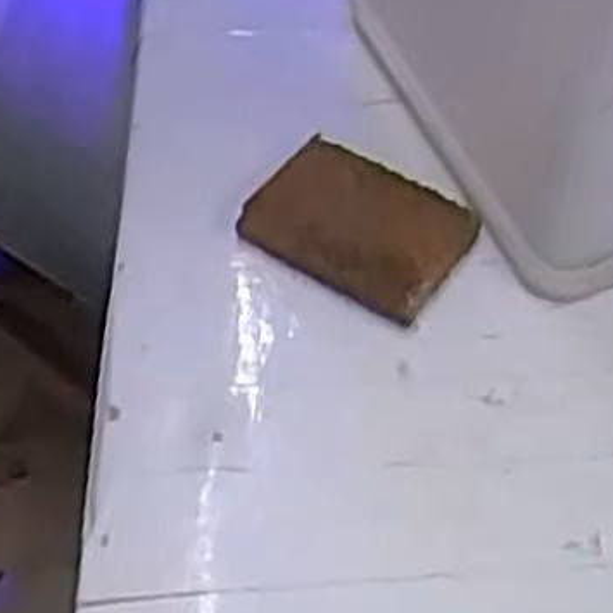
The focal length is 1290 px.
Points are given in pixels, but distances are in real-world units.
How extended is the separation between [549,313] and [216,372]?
113 millimetres

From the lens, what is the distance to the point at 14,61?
2.128 ft

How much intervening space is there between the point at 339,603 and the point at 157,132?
191 mm

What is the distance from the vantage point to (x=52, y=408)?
4.123 ft

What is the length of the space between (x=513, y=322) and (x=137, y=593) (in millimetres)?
149

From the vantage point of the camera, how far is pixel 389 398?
40.9 cm

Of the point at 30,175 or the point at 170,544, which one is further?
the point at 30,175

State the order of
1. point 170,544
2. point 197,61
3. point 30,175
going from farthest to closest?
point 30,175, point 197,61, point 170,544

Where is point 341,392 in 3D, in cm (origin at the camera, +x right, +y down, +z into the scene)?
(1.1, 2.7, 41.0)

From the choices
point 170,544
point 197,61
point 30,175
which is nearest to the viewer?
point 170,544

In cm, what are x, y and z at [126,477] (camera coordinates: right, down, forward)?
(-5.4, 5.1, 39.8)

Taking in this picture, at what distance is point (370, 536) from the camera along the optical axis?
386mm

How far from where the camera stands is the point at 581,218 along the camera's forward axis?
403 millimetres

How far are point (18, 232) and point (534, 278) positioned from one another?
314 millimetres

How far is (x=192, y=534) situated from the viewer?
0.387 meters

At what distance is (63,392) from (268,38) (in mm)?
800

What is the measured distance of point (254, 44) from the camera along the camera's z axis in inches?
19.88

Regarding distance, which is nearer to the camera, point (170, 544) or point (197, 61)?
point (170, 544)

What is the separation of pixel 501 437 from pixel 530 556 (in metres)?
0.040

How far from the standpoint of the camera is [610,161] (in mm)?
388

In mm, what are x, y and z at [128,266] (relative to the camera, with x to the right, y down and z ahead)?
(-59, -14, 439)

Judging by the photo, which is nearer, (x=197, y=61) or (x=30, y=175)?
(x=197, y=61)

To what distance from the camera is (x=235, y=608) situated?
14.80 inches
